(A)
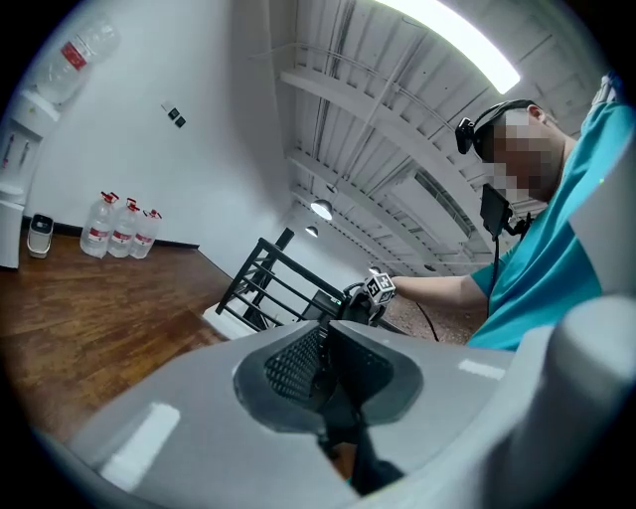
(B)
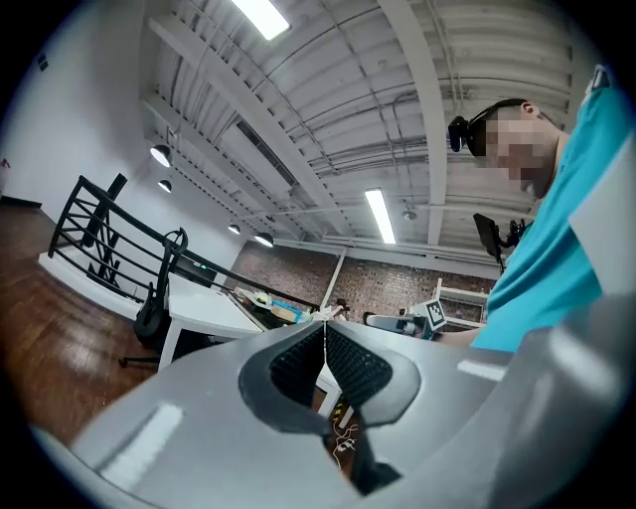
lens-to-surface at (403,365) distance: 0.2 feet
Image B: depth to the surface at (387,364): 0.2 feet
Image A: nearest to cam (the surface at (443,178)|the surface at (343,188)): the surface at (443,178)
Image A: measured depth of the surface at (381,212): 11.1 feet
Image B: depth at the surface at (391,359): 0.2 feet
